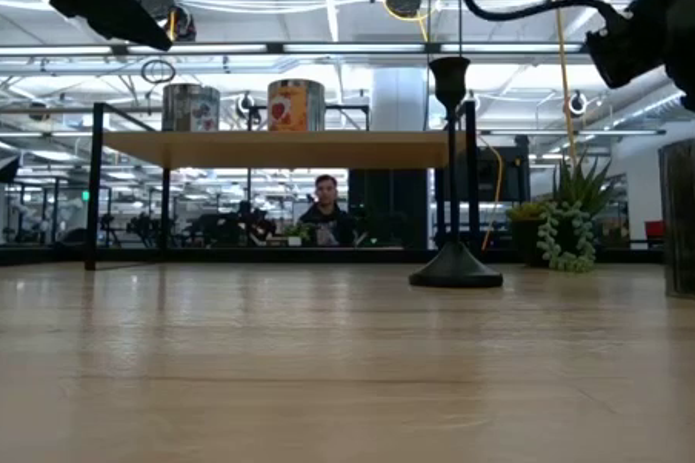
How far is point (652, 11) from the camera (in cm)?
34.9
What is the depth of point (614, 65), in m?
0.361
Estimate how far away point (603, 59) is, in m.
0.366
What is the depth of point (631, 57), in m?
0.360
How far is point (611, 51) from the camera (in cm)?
35.8
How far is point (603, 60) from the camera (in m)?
0.366
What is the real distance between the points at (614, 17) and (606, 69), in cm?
3.7
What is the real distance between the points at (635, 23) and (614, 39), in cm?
1.5
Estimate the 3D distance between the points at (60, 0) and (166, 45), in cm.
9.0
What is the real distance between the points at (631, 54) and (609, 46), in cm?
1.9
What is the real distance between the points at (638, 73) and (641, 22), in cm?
6.6
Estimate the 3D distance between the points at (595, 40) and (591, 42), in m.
0.005
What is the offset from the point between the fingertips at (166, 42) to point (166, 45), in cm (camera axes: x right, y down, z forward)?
-0.4, 0.0, 1.1
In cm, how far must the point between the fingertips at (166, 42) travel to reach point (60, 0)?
8.5
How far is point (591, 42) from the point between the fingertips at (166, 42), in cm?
35.0
